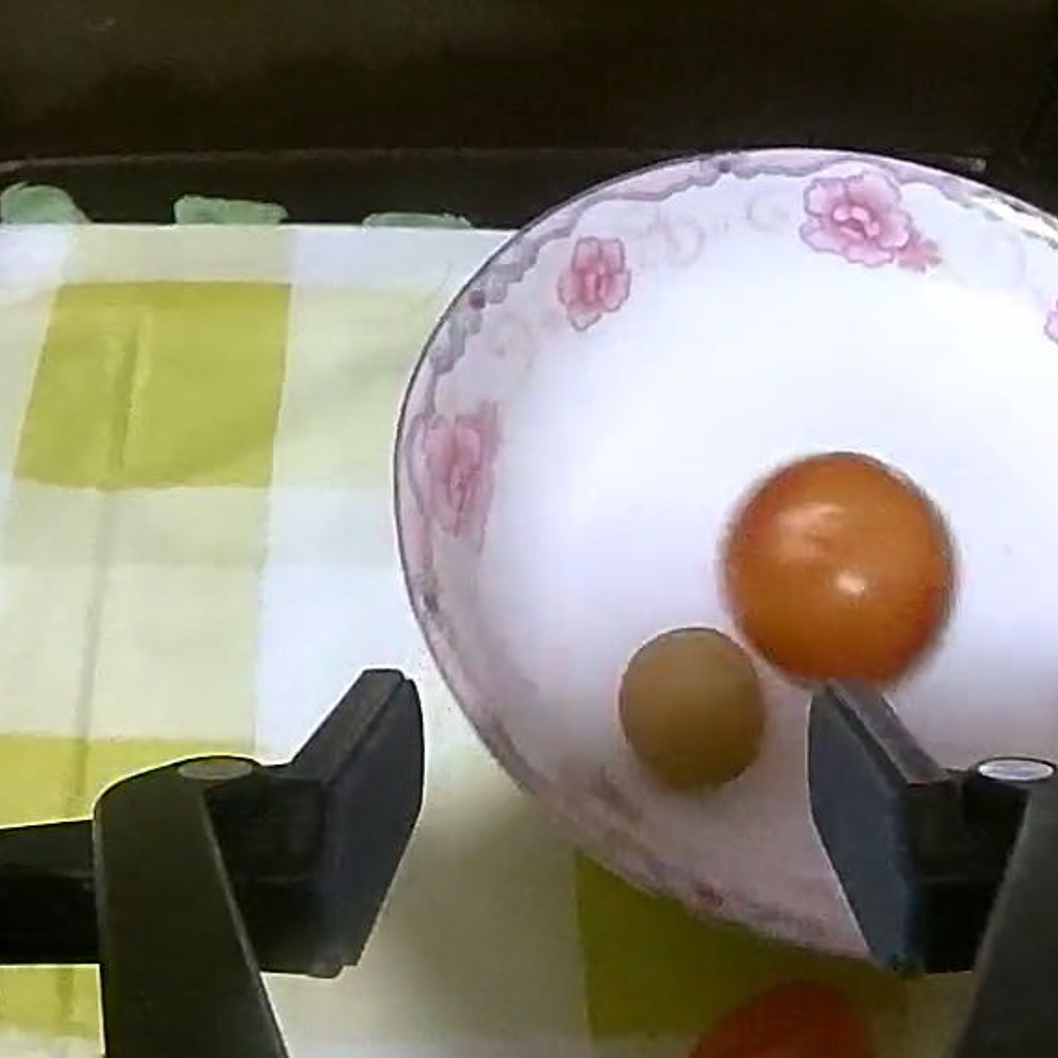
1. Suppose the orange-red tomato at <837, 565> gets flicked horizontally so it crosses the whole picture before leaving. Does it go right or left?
left
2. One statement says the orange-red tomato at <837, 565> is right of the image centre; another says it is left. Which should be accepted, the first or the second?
the first
